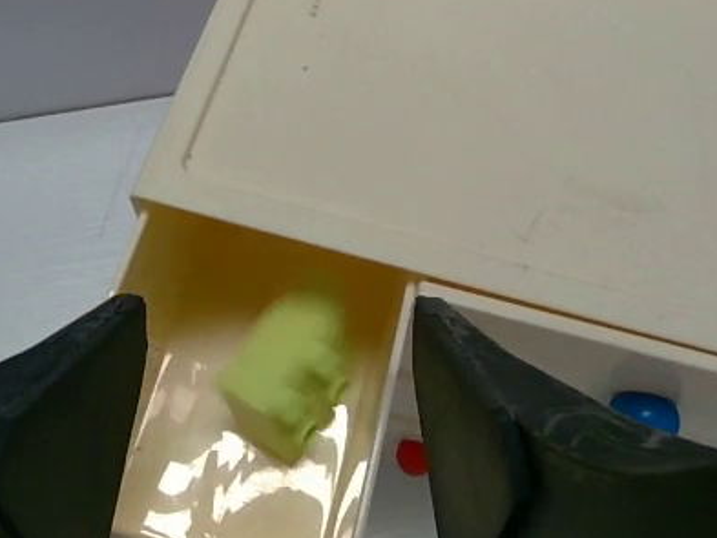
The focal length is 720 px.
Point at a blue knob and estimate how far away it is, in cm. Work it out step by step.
Pixel: (663, 411)
Edges: (615, 394), (679, 420)
Size in the image = sqrt((679 - 615)**2 + (420 - 394)**2) = 69 px
Actual size ~ 2.0 cm
Depth = focal length * actual size / size in the image = 720 * 2.0 / 69 = 20.9 cm
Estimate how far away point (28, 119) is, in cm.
48.0
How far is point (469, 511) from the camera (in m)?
0.096
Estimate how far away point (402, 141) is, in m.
0.195
